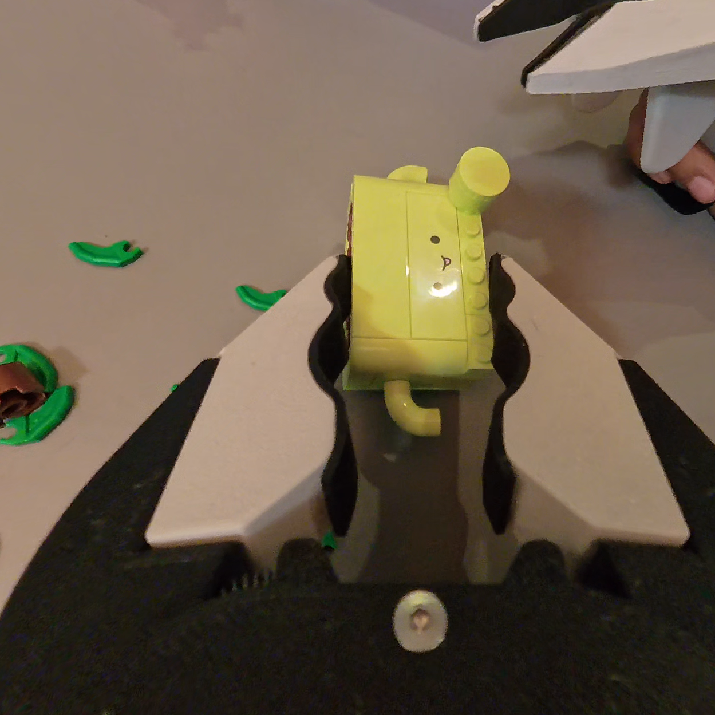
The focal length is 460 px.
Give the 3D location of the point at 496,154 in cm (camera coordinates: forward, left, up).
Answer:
(12.5, -4.2, 6.0)

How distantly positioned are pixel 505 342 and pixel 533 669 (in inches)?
2.66

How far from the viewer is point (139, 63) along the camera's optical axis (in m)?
0.18

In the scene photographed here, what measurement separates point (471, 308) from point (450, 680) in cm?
9.6

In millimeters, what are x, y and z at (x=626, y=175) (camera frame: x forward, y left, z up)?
(209, -140, 94)

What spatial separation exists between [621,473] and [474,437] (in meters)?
0.10

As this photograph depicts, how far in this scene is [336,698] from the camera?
0.05 metres

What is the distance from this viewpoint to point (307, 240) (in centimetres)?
17.3

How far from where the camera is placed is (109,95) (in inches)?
6.95

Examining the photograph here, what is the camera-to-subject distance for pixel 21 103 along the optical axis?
0.558ft

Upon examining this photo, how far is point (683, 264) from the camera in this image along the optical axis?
19.9cm

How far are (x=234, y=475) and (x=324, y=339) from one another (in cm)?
3.5

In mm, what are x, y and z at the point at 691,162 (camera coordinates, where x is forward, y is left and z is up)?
(167, -142, 82)

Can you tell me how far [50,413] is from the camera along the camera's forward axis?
144 millimetres

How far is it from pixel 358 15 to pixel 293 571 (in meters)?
0.24

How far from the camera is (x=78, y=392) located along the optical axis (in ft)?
0.49

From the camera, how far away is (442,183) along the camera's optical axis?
0.622 feet
